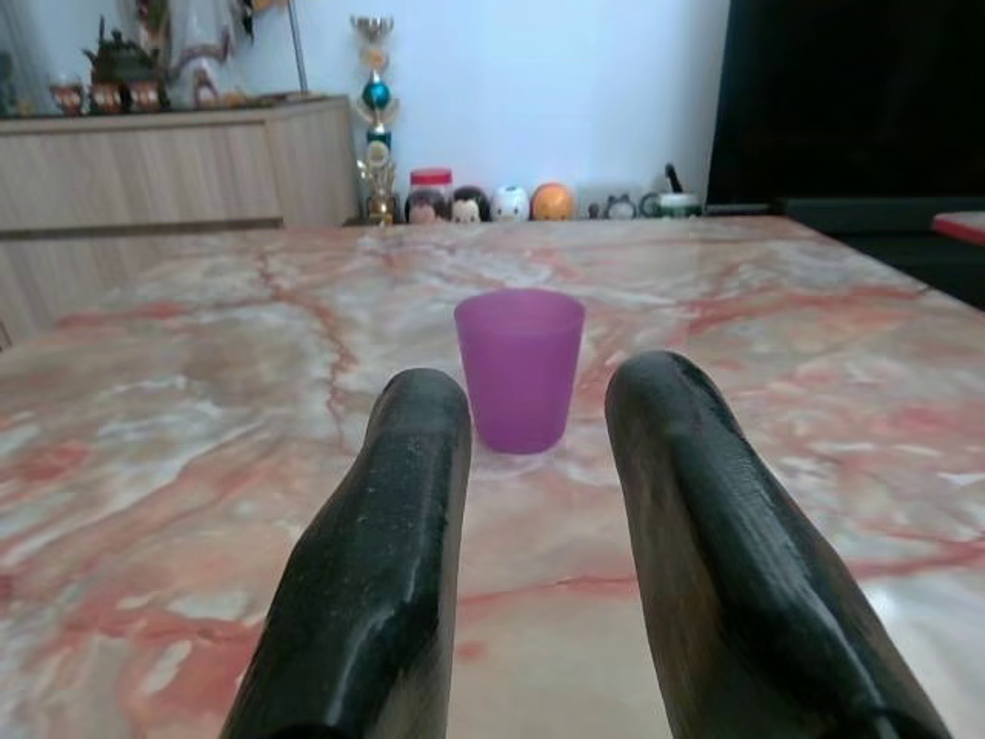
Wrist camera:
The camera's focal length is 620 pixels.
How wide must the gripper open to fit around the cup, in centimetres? 6.3
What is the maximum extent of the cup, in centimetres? 9.7
